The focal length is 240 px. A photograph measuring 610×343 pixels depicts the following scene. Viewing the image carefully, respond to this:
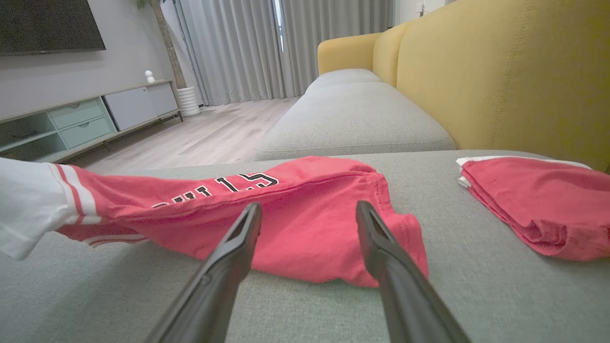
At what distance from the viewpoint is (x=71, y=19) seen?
186.3cm

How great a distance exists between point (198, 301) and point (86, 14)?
3.184 meters

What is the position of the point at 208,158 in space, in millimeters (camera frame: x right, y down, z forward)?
(-675, -222, 1627)

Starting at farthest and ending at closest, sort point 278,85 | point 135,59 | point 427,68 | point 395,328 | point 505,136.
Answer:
point 278,85 > point 135,59 > point 427,68 > point 505,136 > point 395,328

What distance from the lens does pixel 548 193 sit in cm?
22.3

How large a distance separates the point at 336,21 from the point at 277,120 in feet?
6.043

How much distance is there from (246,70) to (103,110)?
2.143 m

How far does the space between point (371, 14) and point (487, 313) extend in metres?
3.750

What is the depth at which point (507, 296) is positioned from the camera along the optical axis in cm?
17.3

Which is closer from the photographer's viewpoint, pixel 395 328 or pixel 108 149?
pixel 395 328

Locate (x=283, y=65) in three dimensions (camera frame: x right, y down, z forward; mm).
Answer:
(-322, -1834, 3442)

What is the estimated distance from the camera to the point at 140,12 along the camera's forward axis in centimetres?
264.4

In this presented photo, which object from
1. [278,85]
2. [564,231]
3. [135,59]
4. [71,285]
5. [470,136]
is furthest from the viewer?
[278,85]

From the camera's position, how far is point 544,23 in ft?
1.272

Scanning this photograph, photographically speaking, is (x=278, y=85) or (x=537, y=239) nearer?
(x=537, y=239)

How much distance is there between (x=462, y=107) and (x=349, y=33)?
3168mm

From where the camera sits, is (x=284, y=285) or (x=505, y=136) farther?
(x=505, y=136)

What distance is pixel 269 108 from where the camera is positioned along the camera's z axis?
2.966 m

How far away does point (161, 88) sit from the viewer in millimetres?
2563

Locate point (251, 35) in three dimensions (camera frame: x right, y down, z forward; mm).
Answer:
(-759, -2215, 3303)

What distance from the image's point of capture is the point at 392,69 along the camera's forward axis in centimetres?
148.0

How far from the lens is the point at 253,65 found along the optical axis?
11.497 feet

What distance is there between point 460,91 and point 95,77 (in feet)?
9.797
